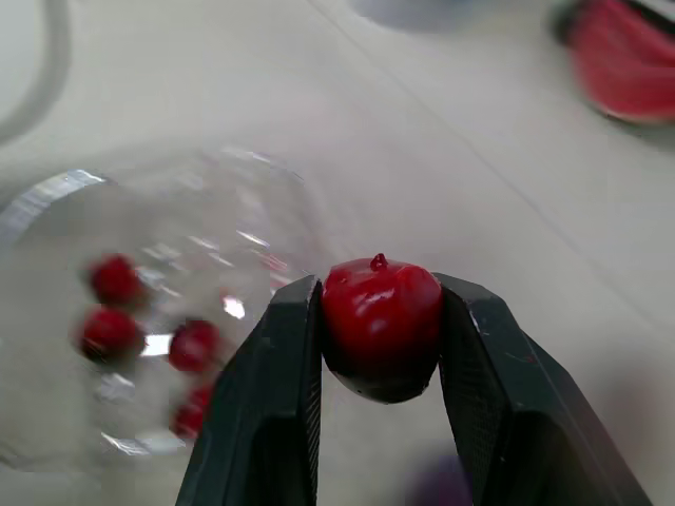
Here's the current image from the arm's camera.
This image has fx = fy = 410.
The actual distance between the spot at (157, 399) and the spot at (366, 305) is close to 20 centimeters.
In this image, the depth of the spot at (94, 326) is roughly 23 centimeters.
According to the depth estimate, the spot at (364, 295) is 8 centimeters from the camera.
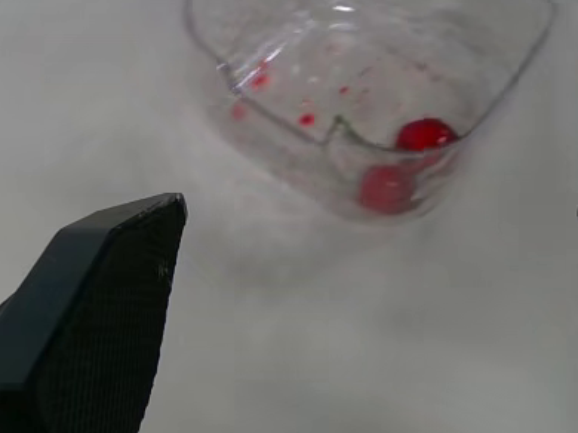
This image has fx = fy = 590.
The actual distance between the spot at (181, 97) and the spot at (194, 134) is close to 3 centimeters.
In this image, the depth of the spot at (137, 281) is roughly 8 centimeters.
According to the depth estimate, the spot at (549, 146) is 32 centimeters from the camera.
